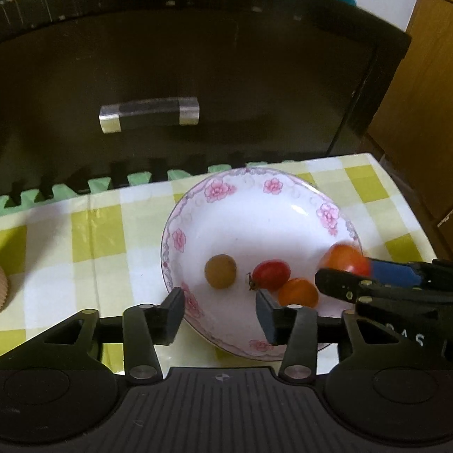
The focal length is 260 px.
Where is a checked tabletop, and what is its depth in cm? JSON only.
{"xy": [82, 236], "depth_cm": 23.3}
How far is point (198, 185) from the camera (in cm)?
23.9
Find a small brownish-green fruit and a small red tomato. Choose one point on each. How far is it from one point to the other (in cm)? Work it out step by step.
Small brownish-green fruit: at (220, 271), depth: about 22.0 cm
Small red tomato: at (271, 275), depth: about 20.9 cm
Difference across the image: about 4.1 cm
Depth difference = 22.0 - 20.9 = 1.1 cm
Total distance = sqrt(difference across the image^2 + depth difference^2) = sqrt(4.1^2 + 1.1^2) = 4.2 cm
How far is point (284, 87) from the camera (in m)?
0.228
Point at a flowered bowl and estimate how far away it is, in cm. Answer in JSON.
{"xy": [296, 211], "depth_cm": 26.4}
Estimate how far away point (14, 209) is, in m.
0.234
